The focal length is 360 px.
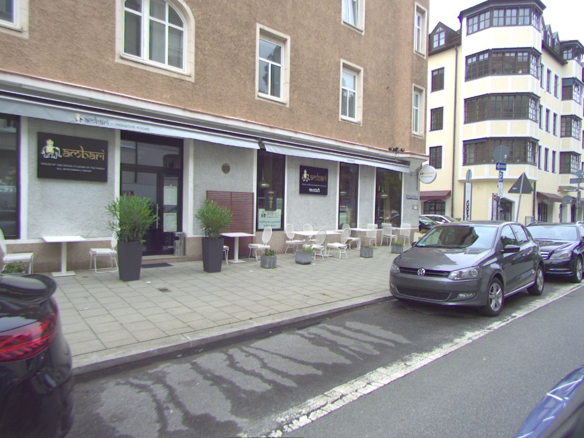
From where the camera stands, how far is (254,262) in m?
9.59

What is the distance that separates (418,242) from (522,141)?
26316 mm

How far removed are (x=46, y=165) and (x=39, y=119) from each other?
2.98 ft

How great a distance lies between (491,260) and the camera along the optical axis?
5821 mm

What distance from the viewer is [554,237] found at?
1000cm

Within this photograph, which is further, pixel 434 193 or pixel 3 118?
pixel 434 193

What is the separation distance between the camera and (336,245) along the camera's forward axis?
36.2ft

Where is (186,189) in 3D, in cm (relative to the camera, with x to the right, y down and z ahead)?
(-284, -77, 954)

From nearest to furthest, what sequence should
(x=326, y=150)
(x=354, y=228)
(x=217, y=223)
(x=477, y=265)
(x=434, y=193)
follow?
(x=477, y=265) → (x=217, y=223) → (x=326, y=150) → (x=354, y=228) → (x=434, y=193)

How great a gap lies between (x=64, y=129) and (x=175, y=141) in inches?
106

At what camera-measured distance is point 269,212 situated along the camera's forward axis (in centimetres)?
1131

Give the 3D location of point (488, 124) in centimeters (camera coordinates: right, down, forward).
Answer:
(1461, -680, 2806)

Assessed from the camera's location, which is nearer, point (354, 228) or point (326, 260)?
point (326, 260)

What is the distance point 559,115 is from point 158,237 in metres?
37.4

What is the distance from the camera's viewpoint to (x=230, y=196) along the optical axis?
10.0m

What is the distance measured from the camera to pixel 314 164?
1257 cm

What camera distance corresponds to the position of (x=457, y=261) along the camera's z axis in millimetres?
5695

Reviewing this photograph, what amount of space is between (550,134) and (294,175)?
96.8 feet

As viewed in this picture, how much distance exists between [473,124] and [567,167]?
12.3 meters

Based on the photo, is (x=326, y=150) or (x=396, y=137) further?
(x=396, y=137)

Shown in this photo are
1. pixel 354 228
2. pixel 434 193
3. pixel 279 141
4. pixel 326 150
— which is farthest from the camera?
pixel 434 193

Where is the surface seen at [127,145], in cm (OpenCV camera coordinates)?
(-556, -238, 1186)

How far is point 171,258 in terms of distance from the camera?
29.8ft
